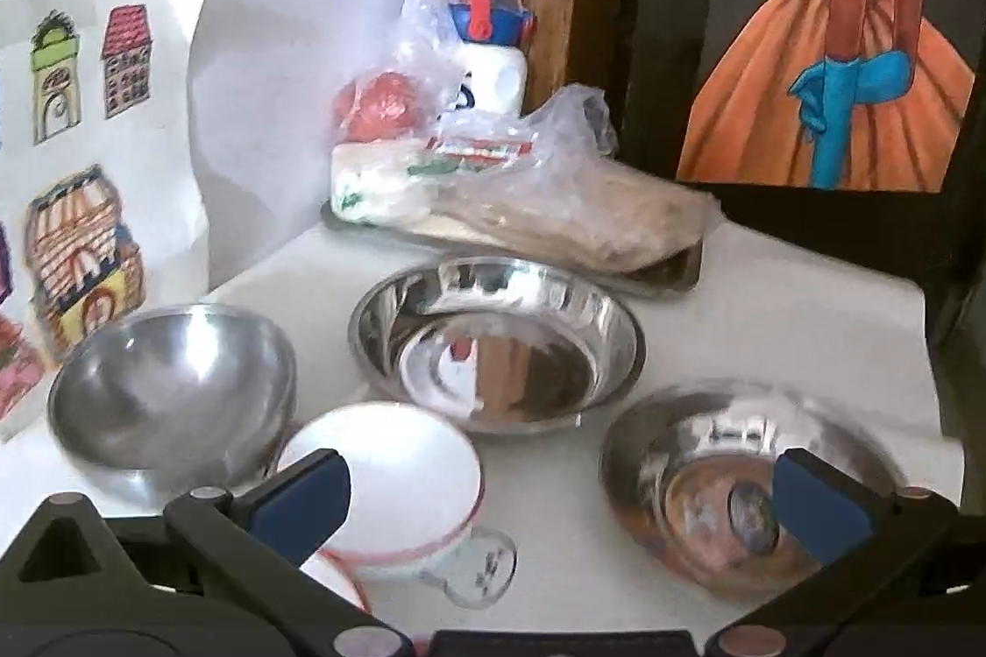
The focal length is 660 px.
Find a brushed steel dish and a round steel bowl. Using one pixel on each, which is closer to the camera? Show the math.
Brushed steel dish: at (687, 458), depth ≈ 32.8 cm
Round steel bowl: at (498, 343), depth ≈ 38.7 cm
Depths: 32.8 < 38.7
Answer: brushed steel dish
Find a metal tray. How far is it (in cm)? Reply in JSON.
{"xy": [673, 276], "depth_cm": 47.5}
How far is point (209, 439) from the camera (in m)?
0.26
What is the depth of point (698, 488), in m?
0.31
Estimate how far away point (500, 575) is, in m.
0.26
